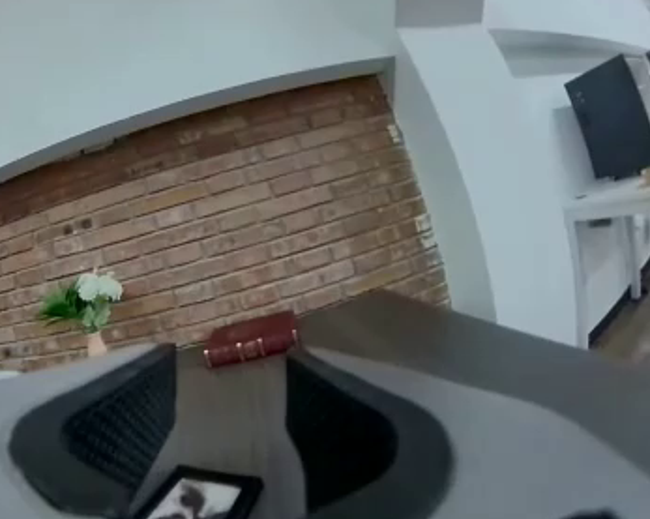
Q: Tell me the distance between the camera and point <394, 323>.
A: Roughly 64.3 cm.
Q: Locate a dark red book and estimate the distance from the camera (centimeters).
A: <250, 338>, 63.2 cm
